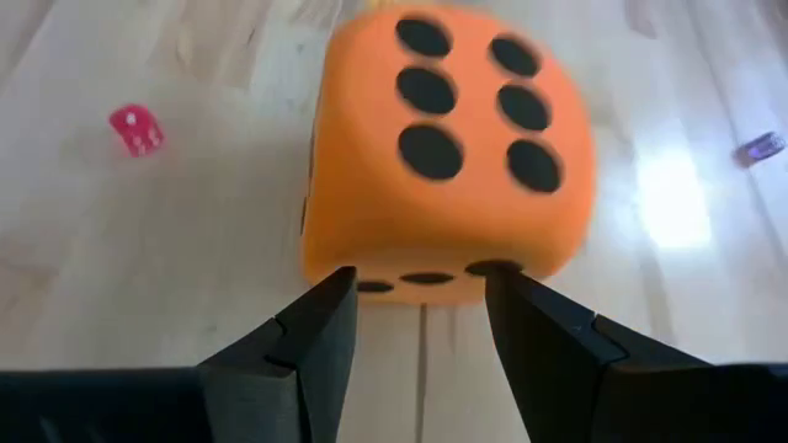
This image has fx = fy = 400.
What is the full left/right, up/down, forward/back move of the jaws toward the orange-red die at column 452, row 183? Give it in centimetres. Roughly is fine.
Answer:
Right by 0 cm, up by 3 cm and back by 0 cm
